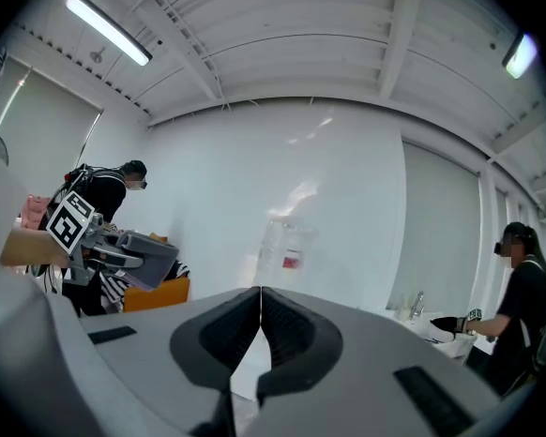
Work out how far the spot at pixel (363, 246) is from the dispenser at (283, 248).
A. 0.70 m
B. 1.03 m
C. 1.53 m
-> A
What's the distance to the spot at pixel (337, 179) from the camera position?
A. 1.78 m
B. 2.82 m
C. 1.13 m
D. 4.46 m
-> C
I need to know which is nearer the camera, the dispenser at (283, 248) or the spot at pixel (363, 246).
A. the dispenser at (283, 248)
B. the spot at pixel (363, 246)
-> A
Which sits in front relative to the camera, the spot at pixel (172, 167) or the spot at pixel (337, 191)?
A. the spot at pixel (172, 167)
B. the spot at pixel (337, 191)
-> B
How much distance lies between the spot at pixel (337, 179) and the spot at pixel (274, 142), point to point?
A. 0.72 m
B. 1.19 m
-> A
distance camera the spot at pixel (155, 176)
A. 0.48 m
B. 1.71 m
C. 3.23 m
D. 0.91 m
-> B
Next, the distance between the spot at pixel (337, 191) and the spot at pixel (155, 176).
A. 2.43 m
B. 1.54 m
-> A
